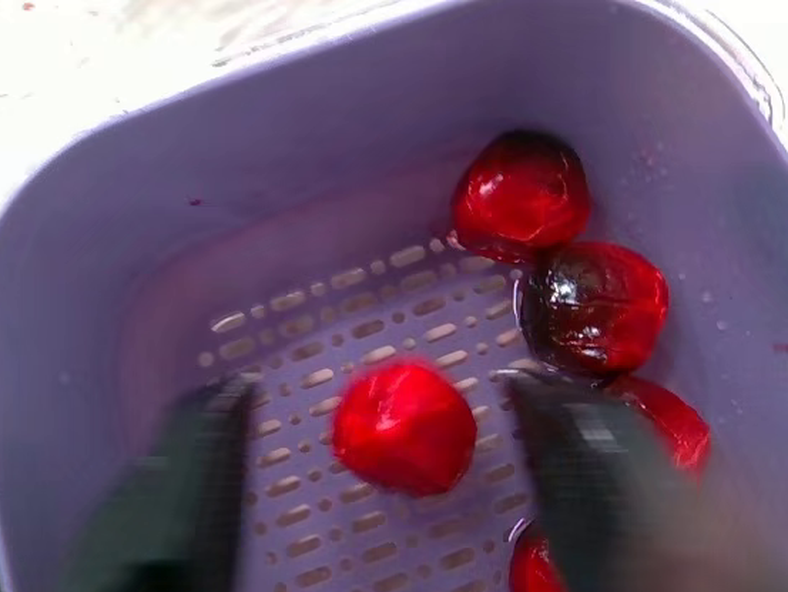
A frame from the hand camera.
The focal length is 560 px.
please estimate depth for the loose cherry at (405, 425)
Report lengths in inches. Roughly 4.4 inches.
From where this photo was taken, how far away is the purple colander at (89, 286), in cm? Close to 12.5 centimeters.
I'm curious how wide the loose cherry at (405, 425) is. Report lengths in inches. Something like 1.2 inches.
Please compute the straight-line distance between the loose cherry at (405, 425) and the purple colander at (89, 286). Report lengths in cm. 7.7 centimeters
